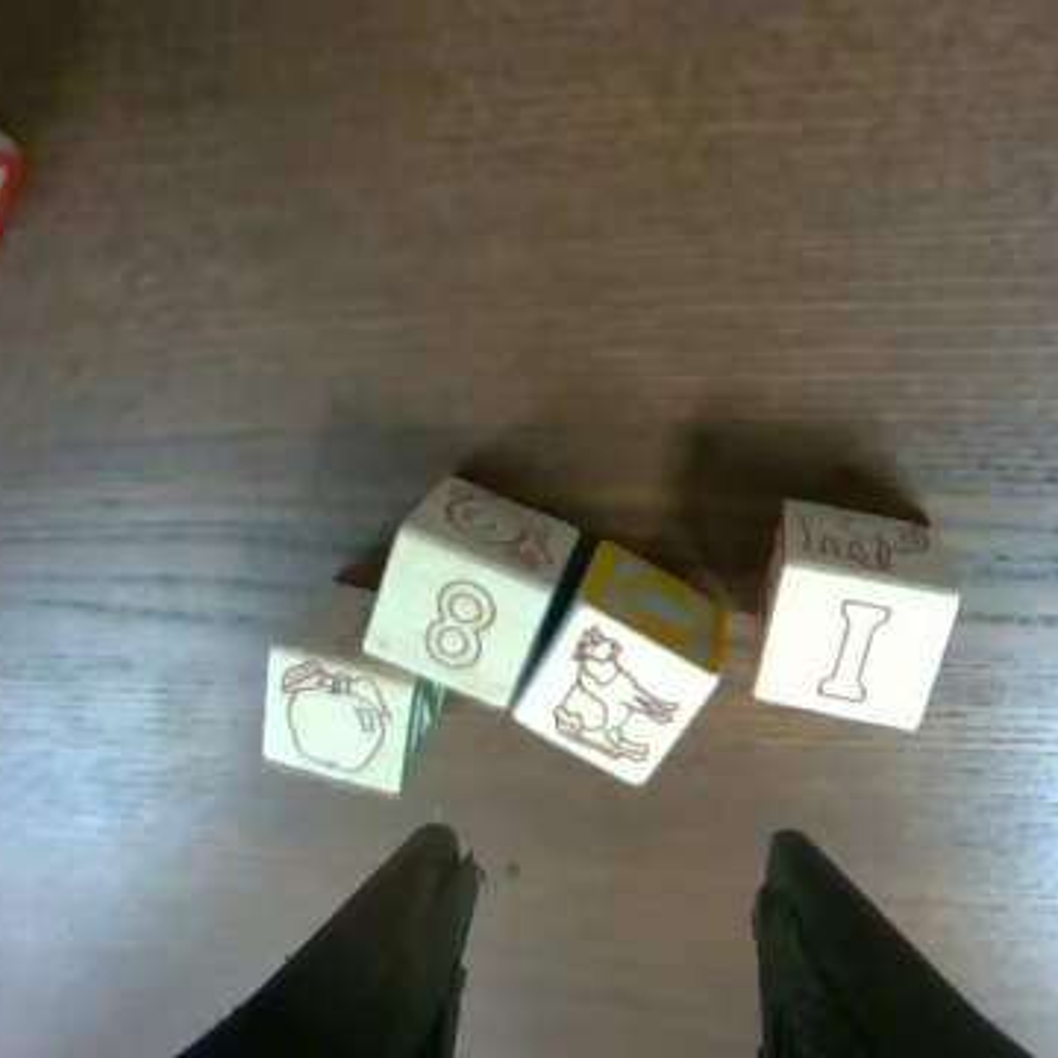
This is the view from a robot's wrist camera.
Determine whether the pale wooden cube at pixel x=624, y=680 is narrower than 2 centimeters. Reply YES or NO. NO.
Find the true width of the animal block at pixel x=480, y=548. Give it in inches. 1.2 inches.
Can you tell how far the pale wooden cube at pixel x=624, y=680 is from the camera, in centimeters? 17.8 centimeters.
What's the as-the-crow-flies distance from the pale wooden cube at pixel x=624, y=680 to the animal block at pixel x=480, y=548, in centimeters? 3.6 centimeters.
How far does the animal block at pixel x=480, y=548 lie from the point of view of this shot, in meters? 0.176 meters.
